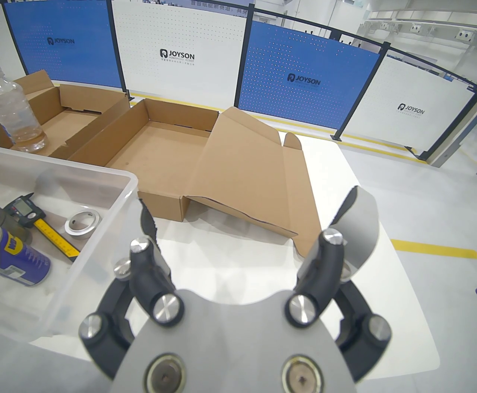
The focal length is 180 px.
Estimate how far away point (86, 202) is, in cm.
29.9
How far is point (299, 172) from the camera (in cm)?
45.8
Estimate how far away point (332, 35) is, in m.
1.80
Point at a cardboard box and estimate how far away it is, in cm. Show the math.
Position in the image: (237, 169)
Edges: (95, 136), (312, 193)
Span in pixels = √((312 − 95)² + (193 − 136)²) = 224 px
Physical span ≈ 48.0 cm
Depth = focal length × physical span / span in pixels = 180 × 48.0 / 224 = 38.6 cm
